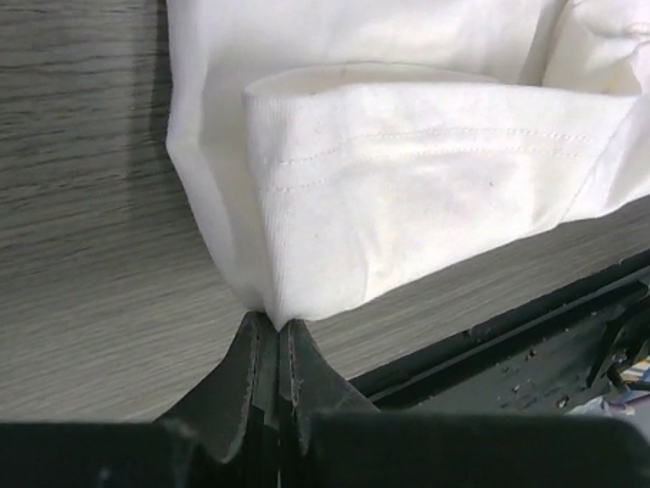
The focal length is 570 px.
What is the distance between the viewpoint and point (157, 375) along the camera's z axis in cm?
17.7

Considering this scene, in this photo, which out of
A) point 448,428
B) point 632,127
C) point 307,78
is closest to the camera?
point 448,428

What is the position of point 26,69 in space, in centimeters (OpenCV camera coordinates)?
(-6.2, -3.6, 11.3)

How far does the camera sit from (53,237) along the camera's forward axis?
0.439 feet

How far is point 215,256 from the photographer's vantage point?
14.7 centimetres

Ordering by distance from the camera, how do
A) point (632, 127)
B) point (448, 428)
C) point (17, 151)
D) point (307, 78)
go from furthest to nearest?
1. point (632, 127)
2. point (307, 78)
3. point (17, 151)
4. point (448, 428)

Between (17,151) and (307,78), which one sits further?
(307,78)

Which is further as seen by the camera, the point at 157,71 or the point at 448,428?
the point at 157,71

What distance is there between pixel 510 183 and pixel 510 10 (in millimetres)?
54

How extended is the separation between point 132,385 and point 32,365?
34mm

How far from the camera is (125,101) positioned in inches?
5.06

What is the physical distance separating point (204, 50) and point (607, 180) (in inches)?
6.85

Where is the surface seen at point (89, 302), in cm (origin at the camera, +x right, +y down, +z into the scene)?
(-6.4, 1.6, 14.9)

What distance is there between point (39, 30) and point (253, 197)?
6.0 cm

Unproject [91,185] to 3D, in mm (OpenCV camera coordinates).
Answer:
(-57, -14, 133)

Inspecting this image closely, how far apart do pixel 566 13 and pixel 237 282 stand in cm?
14.5

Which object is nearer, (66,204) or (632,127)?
(66,204)

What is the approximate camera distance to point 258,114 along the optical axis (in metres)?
0.13

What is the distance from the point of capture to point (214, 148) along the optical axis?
140 mm

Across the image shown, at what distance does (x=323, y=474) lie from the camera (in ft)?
0.11

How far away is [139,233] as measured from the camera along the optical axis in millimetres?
148

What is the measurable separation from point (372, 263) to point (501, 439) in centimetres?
13.2

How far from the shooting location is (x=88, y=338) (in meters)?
0.15
